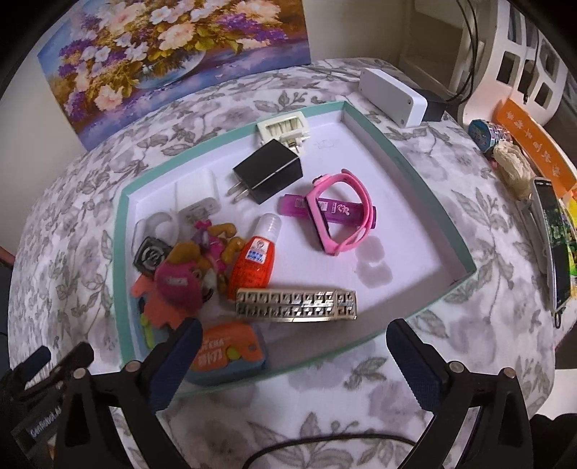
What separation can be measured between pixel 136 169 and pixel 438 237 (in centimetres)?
38.9

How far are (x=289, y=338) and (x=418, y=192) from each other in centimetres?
16.3

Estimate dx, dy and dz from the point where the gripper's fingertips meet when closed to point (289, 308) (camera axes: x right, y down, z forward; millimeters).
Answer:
(-3, -3, 5)

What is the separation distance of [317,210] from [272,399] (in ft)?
0.467

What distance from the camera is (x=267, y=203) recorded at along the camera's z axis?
0.196 m

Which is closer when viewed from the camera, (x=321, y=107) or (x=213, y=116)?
(x=321, y=107)

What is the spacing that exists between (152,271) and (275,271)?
9.5 centimetres

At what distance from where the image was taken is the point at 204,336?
5.47 inches

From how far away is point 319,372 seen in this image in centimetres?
14.2

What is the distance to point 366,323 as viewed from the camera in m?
0.150

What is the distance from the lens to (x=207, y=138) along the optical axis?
0.824 ft

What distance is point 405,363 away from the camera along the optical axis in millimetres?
82

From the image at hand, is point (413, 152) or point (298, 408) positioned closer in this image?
point (298, 408)

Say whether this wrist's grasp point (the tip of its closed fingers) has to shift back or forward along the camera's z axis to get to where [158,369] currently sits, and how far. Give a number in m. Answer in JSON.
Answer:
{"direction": "back", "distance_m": 0.067}

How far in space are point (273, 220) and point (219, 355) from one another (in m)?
0.106

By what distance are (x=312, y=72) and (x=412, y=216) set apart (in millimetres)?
329

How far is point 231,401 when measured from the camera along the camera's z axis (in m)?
0.138

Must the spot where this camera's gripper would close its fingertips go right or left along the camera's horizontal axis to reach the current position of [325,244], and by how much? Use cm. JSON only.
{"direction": "right", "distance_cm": 2.2}

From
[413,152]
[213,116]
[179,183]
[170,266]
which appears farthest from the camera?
[213,116]

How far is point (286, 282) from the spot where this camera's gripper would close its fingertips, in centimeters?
4.2

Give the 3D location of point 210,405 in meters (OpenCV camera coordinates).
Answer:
(-0.065, 0.120, 0.138)

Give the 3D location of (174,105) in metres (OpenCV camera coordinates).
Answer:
(-0.232, -0.294, 0.319)

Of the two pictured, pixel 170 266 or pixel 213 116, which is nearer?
pixel 170 266

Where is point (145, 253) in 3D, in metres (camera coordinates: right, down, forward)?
(-0.109, -0.001, 0.139)

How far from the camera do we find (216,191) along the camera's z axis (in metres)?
0.194

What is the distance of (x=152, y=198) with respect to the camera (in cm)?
22.0

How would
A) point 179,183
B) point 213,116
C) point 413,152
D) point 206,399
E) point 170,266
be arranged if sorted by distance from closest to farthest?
point 170,266 → point 206,399 → point 179,183 → point 413,152 → point 213,116
